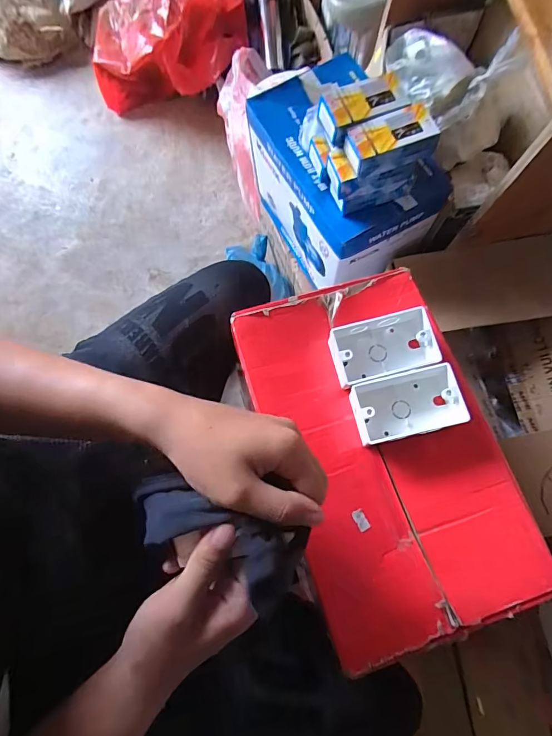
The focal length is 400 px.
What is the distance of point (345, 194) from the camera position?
56.1 centimetres

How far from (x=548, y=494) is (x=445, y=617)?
1.085 ft

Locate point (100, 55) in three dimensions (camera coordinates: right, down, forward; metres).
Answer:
(-0.466, -0.831, 1.064)

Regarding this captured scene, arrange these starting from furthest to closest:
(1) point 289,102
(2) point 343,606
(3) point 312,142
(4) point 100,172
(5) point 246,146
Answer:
(4) point 100,172 > (5) point 246,146 > (1) point 289,102 > (3) point 312,142 > (2) point 343,606

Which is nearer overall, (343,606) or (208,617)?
(208,617)

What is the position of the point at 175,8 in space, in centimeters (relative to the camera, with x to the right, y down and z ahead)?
(-24.6, -88.1, 98.1)

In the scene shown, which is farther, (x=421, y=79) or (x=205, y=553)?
(x=421, y=79)

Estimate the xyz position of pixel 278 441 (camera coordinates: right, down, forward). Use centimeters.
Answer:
(0.2, 4.7, 25.5)

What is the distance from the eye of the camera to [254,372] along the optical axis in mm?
442

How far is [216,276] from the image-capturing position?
1.819 ft

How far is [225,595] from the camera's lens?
25.5cm

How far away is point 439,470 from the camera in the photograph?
16.83 inches

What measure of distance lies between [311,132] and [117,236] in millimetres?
690

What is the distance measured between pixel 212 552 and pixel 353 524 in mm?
198

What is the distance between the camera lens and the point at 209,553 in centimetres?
25.4

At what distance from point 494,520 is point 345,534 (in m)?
0.15

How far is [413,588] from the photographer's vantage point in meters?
0.39

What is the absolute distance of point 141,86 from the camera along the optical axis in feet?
3.64

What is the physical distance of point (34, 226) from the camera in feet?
3.58

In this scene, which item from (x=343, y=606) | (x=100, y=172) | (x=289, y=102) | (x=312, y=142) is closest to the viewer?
(x=343, y=606)

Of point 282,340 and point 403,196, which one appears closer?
point 282,340

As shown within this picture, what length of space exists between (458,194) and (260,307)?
20.30 inches

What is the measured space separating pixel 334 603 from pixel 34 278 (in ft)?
3.46
